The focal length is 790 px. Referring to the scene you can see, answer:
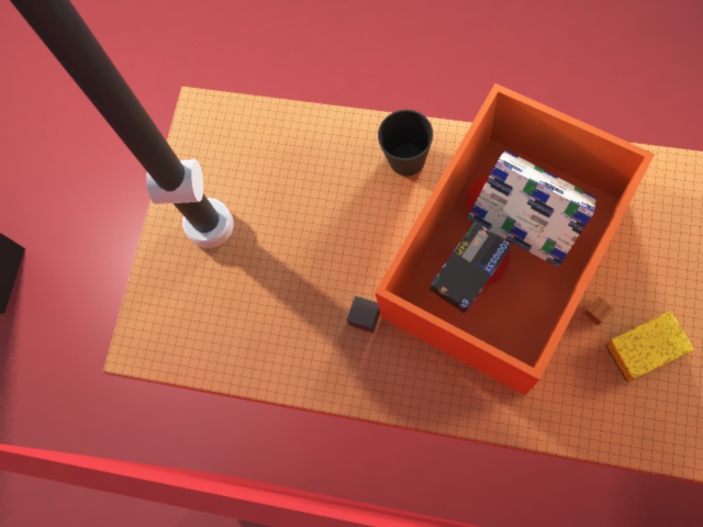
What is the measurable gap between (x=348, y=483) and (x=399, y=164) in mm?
1131

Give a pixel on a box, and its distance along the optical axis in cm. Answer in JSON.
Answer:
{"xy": [533, 209], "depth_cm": 117.2}

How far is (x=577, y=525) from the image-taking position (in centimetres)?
204.6

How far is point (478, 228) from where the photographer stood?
1.146 metres

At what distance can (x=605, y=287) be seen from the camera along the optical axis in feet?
4.191

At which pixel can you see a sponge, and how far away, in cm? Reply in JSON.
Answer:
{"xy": [649, 346], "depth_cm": 120.5}

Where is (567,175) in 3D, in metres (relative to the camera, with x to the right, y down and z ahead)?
(0.367, -0.150, 1.337)

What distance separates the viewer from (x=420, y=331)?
121.9cm

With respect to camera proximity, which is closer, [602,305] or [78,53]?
[78,53]

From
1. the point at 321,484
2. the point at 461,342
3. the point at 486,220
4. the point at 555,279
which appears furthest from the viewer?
the point at 321,484

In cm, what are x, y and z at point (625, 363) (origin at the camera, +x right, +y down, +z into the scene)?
(41.8, 15.3, 120.1)

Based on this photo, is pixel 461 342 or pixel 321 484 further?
pixel 321 484

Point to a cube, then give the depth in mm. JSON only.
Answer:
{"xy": [364, 314], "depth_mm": 1260}

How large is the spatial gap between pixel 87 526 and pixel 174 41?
5.013 feet

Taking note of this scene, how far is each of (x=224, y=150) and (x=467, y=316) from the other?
526mm

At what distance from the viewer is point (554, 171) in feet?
4.398

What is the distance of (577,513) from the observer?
2054 mm

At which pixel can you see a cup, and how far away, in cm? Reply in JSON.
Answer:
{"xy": [405, 141], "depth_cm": 137.5}

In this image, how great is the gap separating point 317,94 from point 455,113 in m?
0.436

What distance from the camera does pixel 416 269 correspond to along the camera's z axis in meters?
1.314

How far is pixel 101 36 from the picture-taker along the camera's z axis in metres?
2.629
